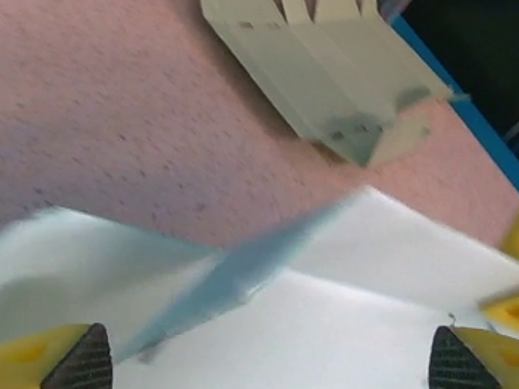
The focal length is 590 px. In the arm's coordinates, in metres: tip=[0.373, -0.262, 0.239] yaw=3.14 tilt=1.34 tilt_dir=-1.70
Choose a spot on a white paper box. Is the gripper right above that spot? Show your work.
White paper box: pixel (278, 368)
Going straight down, the gripper lands: below the image
Offset right in the image: about 0.045 m
Offset up in the image: about 0.042 m
Image right, in the arm's axes = (cos(yaw), sin(yaw)) = (cos(3.14), sin(3.14)) = (-1.000, 0.002)
Image up, in the arm's axes = (-sin(yaw), cos(yaw)) = (-0.002, -1.000)
Move = offset right * image right + offset up * image up = 0.045 * (-1.000, 0.002) + 0.042 * (-0.002, -1.000) = (-0.045, -0.042) m
Goal = tip + move = (0.373, -0.262) + (-0.045, -0.042) = (0.328, -0.304) m
Length of the move = sqrt((-0.045)^2 + (-0.042)^2) = 0.062 m
Lined up (within 0.02 m)? 0.062 >= 0.02, so no
